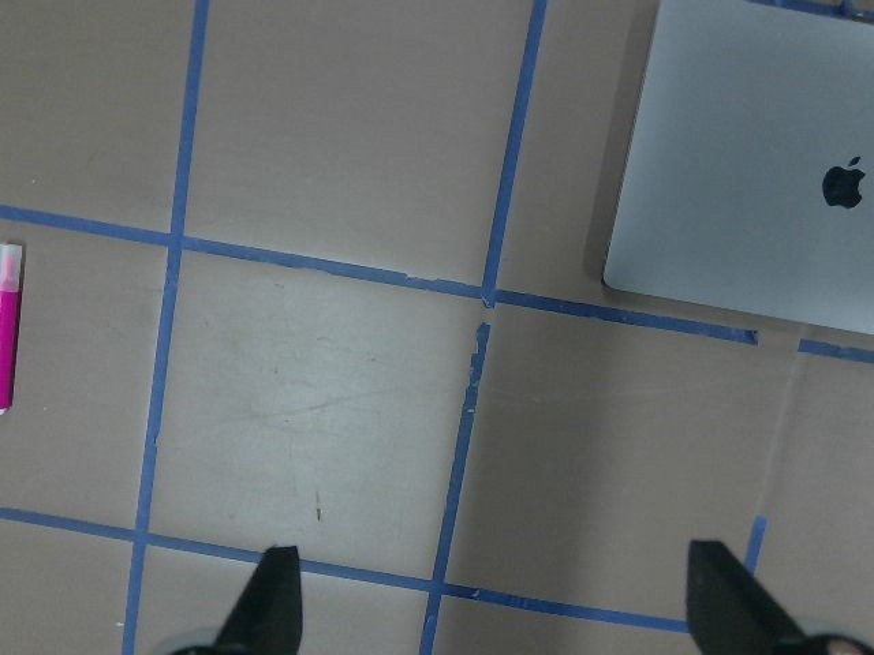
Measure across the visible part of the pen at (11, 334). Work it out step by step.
Real size ~ 12.7 cm
Edge pixels: (11, 243), (11, 405)
Size in pixels = 405 - 243 = 162 px
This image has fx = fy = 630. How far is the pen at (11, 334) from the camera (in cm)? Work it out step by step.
Depth = focal length * real size / size in pixels = 630 * 12.7 / 162 = 49.4 cm
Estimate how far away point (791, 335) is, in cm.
47.7
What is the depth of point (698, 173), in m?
0.456
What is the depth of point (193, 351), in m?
0.490
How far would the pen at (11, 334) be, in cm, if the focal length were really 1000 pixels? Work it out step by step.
Depth = focal length * real size / size in pixels = 1000 * 12.7 / 162 = 78.4 cm
